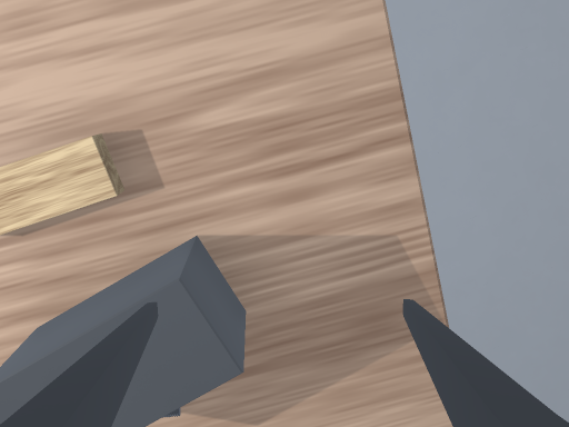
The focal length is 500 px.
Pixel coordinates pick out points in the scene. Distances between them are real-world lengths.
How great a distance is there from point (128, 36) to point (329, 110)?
112mm

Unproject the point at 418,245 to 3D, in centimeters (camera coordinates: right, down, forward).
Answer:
(7.9, 1.9, 29.6)

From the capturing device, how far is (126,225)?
283 mm

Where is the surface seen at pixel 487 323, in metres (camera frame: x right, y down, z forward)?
(0.447, 0.242, 1.110)

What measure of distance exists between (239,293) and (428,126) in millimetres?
804

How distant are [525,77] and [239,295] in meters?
0.915

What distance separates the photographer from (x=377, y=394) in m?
0.317

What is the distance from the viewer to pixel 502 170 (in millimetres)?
1033

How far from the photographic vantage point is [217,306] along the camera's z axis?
249 millimetres

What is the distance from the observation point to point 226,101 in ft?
0.889

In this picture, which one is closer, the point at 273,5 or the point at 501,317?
the point at 273,5

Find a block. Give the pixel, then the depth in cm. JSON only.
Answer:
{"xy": [57, 182], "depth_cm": 25.9}

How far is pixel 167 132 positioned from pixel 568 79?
3.231ft

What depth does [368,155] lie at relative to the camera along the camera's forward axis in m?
0.282

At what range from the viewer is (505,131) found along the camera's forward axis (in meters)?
1.015

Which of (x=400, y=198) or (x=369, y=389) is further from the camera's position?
(x=369, y=389)

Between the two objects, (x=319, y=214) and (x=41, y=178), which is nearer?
(x=41, y=178)

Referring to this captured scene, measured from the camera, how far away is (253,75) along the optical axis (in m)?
0.269

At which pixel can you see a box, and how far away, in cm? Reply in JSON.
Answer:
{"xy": [173, 351], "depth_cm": 22.6}
